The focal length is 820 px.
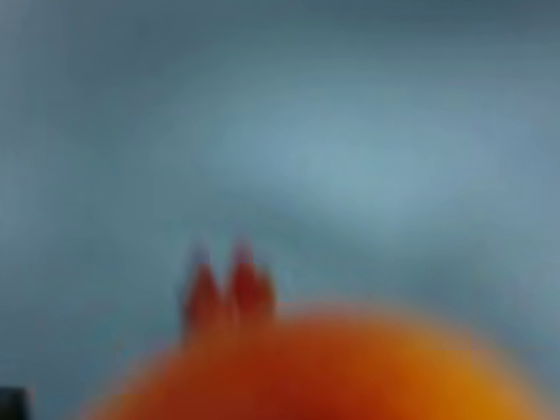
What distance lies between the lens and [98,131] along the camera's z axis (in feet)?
0.681

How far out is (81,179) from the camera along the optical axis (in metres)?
0.202

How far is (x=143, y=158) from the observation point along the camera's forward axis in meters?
0.205

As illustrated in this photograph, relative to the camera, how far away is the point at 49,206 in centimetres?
20.0

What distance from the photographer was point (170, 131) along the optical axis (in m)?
0.208

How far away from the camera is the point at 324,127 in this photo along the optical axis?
209 mm

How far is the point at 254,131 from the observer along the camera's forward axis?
8.21 inches

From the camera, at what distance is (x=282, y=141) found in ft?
0.682

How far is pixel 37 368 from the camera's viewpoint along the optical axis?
184mm
